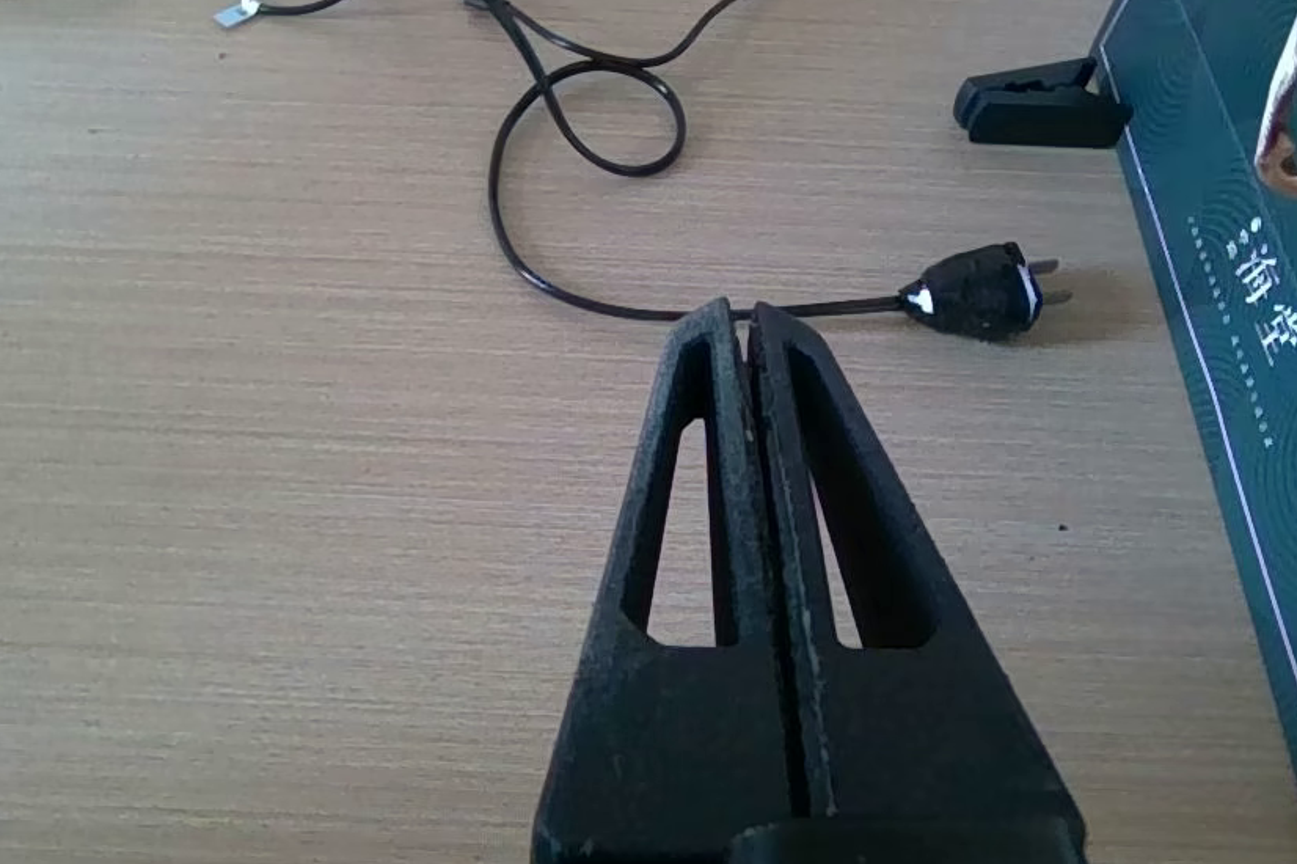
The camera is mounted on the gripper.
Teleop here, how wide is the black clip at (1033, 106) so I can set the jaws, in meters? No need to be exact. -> roughly 0.03 m
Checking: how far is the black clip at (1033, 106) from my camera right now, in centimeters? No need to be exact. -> roughly 42 cm
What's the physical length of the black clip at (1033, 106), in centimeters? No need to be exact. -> roughly 7 cm
